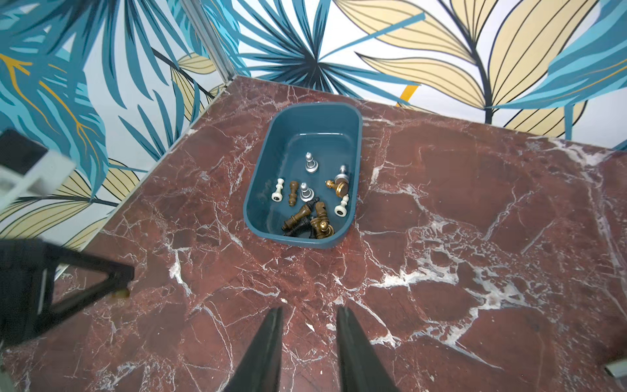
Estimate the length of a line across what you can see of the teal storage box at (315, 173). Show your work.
True size ≈ 17.4 cm
Endpoints: (255, 166), (357, 179)
Size in pixels = √((357 − 255)² + (179 − 166)²) = 103 px
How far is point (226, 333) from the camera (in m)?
0.315
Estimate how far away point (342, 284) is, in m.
0.315
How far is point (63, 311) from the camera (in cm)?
17.4
